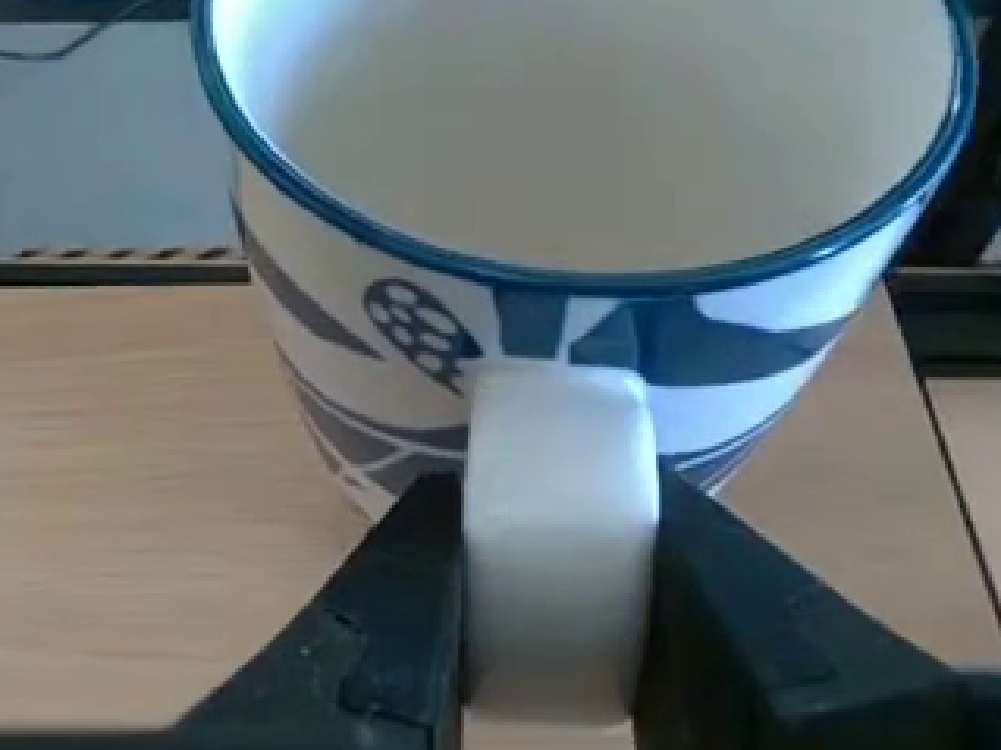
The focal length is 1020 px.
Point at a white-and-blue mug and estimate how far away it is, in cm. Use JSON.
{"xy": [582, 36], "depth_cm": 14.4}
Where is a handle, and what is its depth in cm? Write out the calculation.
Location: (560, 444)
Endpoints: (546, 716), (571, 365)
Size in the image = √((571 - 546)² + (716 - 365)²) = 352 px
Physical size ≈ 3.2 cm
Depth = focal length · physical size / size in the image = 1020 · 3.2 / 352 = 9.3 cm
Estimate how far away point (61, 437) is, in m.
0.204
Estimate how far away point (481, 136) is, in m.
0.151
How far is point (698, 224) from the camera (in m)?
0.149
